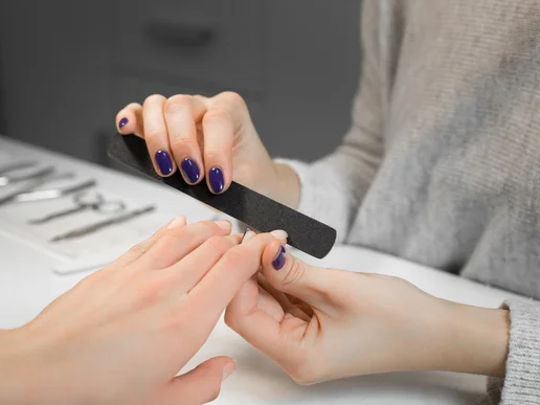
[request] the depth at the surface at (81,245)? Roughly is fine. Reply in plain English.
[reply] The depth is 888mm.
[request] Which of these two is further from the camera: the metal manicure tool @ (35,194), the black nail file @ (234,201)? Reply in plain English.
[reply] My answer is the metal manicure tool.
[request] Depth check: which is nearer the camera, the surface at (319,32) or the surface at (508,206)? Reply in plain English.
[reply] The surface at (508,206) sits closer.
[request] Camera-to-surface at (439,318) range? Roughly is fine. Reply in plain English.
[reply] The depth is 649mm.
